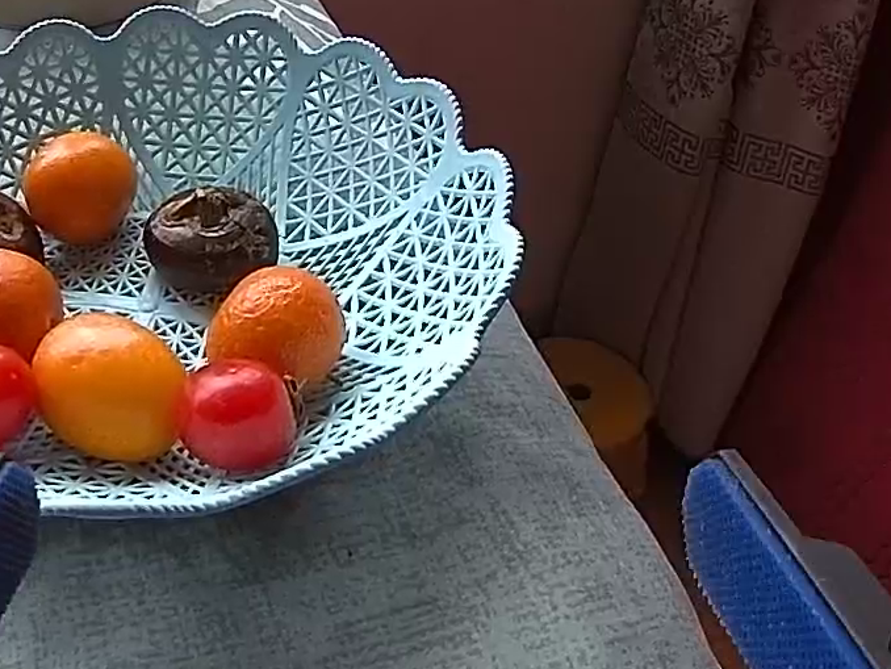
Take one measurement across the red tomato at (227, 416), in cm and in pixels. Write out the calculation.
Physical size ~ 2.8 cm
Endpoints: (179, 416), (297, 416)
Size in pixels = 297 - 179 = 118 px
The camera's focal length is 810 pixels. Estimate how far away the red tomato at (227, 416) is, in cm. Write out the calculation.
Depth = focal length * physical size / size in pixels = 810 * 2.8 / 118 = 19.2 cm
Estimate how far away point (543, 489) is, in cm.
20.9
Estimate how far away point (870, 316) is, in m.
0.799
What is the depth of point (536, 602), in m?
0.179
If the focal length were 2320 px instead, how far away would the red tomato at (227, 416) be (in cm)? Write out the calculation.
Depth = focal length * physical size / size in pixels = 2320 * 2.8 / 118 = 55.1 cm
